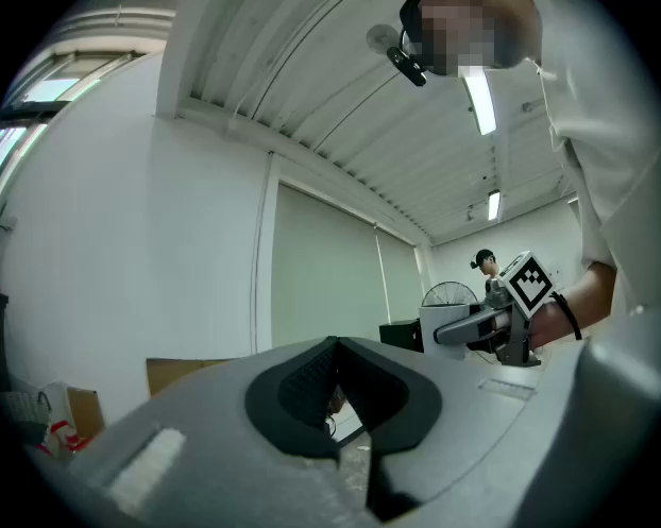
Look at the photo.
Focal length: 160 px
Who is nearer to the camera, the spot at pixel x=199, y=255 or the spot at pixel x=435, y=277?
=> spot at pixel x=199, y=255
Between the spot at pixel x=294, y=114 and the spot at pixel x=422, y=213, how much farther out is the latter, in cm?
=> 167.7
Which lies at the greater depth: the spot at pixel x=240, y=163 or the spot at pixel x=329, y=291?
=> spot at pixel x=329, y=291
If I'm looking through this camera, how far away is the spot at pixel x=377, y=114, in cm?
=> 119.4
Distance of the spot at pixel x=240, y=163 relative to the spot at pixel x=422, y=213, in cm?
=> 313.4
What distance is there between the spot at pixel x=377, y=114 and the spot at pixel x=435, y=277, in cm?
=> 376.6
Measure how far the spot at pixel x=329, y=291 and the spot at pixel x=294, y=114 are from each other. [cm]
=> 182.4
